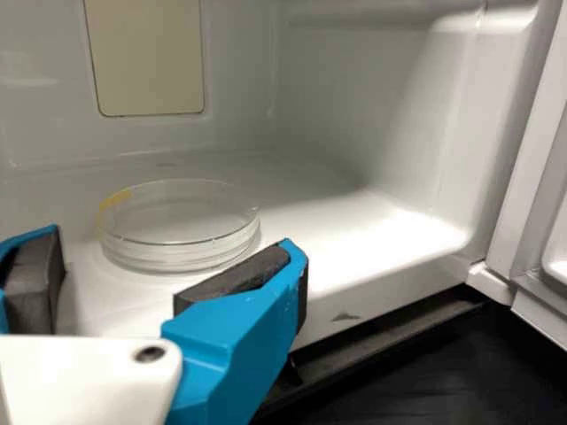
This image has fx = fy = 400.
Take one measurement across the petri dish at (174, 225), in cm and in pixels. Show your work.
True span ≈ 9.4 cm
Opposite edges: (97, 225), (259, 225)
Span in the image = 259 − 97 = 162 px
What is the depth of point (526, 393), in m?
0.24
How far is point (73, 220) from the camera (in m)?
0.28
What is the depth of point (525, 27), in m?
0.21
